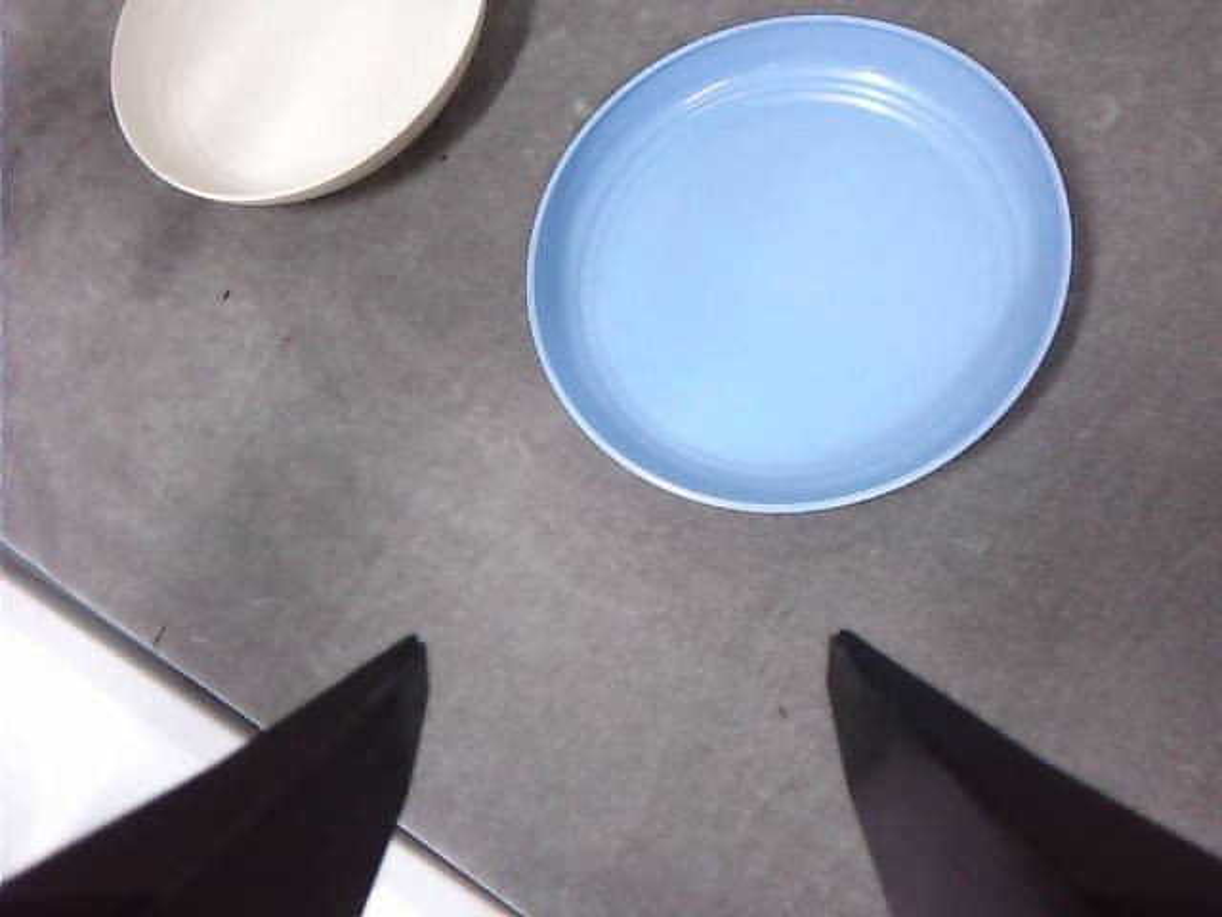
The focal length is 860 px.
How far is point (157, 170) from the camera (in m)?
0.39
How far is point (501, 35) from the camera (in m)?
0.41
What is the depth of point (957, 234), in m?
0.33
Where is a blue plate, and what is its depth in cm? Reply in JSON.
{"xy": [799, 272], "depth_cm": 34.2}
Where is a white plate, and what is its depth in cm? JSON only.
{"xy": [249, 100], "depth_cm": 42.5}
